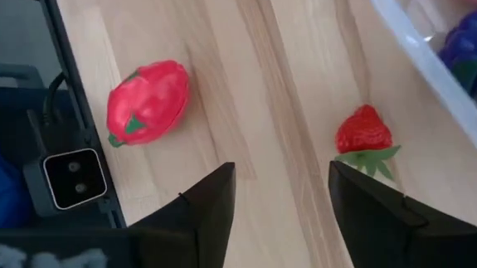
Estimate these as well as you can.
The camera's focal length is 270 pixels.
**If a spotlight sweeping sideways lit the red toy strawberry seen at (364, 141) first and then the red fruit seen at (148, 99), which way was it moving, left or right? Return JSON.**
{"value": "left"}

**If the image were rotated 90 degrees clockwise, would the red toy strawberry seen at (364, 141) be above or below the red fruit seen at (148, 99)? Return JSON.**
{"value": "below"}

